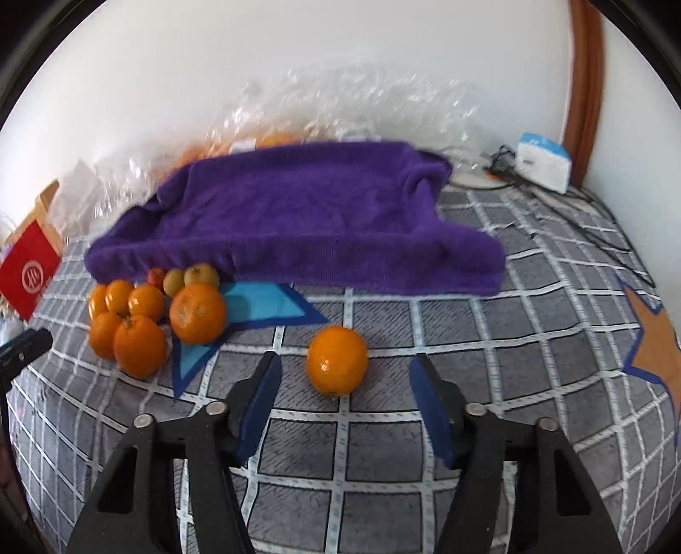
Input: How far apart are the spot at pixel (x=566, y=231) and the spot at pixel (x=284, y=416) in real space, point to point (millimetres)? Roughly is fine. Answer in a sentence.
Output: Measured in 3D, the distance from the spot at pixel (x=566, y=231) to the spot at pixel (x=284, y=416) is 326 millimetres.
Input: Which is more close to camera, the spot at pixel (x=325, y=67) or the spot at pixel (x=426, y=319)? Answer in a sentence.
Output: Weighing the spot at pixel (x=325, y=67) against the spot at pixel (x=426, y=319) for camera distance, the nearer is the spot at pixel (x=426, y=319).
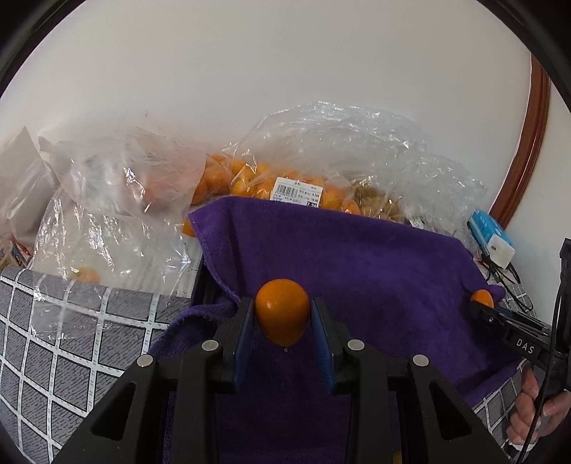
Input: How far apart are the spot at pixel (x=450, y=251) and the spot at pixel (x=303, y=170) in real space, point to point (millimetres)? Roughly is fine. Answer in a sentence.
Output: Measured in 3D, the distance from the spot at pixel (x=450, y=251) to the spot at pixel (x=303, y=170) is 237 millimetres.
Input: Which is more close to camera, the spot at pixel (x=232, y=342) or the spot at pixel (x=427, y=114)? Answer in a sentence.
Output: Weighing the spot at pixel (x=232, y=342) against the spot at pixel (x=427, y=114) for camera distance, the nearer is the spot at pixel (x=232, y=342).
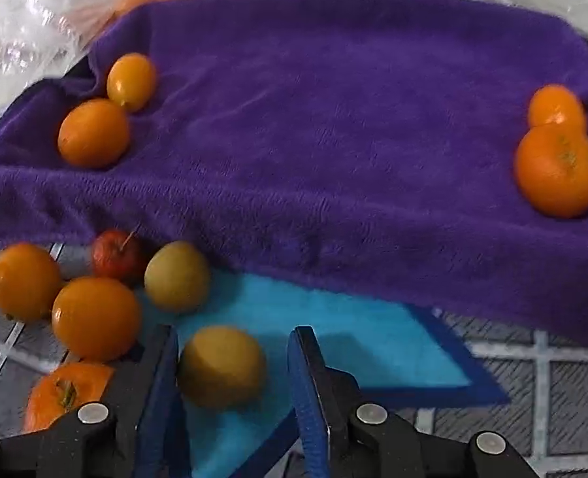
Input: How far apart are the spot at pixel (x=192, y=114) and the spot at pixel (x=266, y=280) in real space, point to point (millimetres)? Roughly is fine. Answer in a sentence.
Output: Measured in 3D, the distance from the spot at pixel (x=192, y=114) to the spot at pixel (x=266, y=280) is 116 millimetres.
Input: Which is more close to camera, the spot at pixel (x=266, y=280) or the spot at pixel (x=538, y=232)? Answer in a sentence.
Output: Weighing the spot at pixel (x=266, y=280) against the spot at pixel (x=538, y=232) for camera distance, the nearer is the spot at pixel (x=538, y=232).
